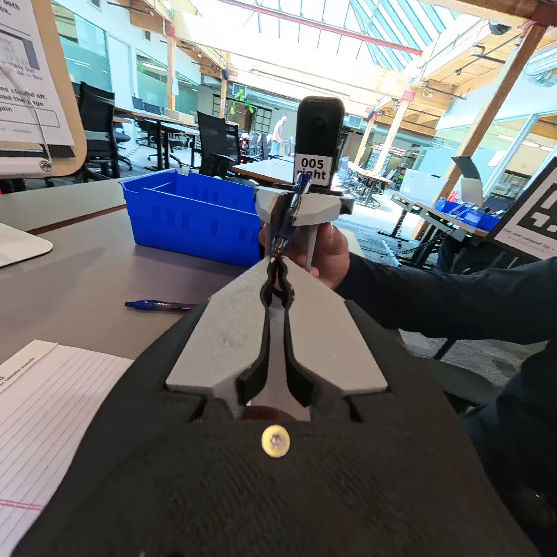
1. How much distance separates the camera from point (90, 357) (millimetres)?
Along the camera's viewing axis, point (90, 357) is 214 mm out.
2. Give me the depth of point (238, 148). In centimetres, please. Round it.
Point (238, 148) sits 295 cm from the camera.
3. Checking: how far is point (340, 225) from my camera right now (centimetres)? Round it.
Seen from the camera, point (340, 225) lies at a depth of 397 cm.
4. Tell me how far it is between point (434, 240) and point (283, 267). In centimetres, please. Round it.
The distance from point (434, 240) to point (283, 267) is 261 cm.
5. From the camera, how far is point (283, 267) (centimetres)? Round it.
Point (283, 267) is at a depth of 12 cm.
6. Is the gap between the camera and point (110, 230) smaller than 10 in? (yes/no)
No
